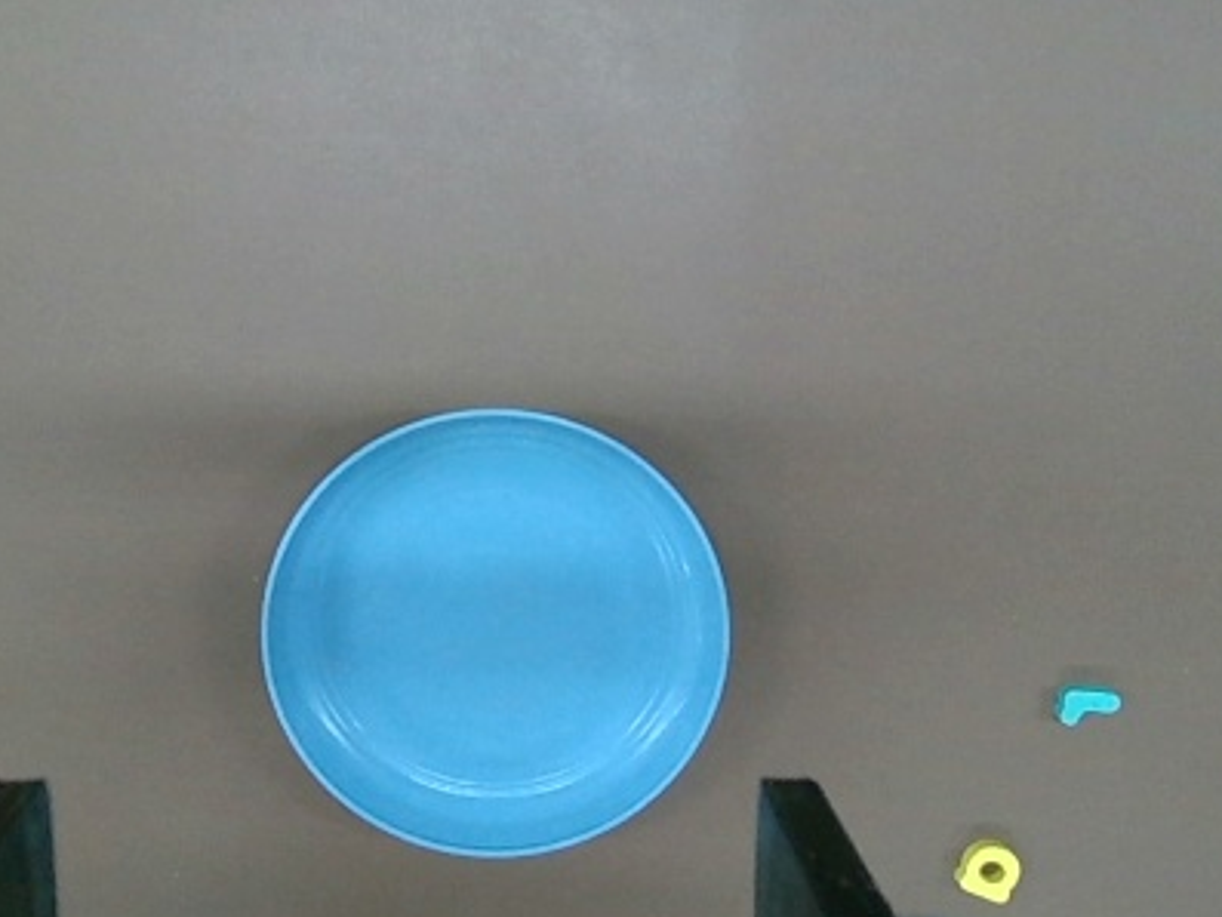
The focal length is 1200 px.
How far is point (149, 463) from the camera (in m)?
0.521
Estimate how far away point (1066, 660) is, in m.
0.527
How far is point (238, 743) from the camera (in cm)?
53.6
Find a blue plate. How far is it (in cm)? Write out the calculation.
Pixel: (497, 595)
Opposite edges: (263, 633), (727, 633)
Size in pixels = 727 - 263 = 464 px
Physical size ≈ 19.7 cm
Depth = focal length × physical size / size in pixels = 1200 × 19.7 / 464 = 50.9 cm
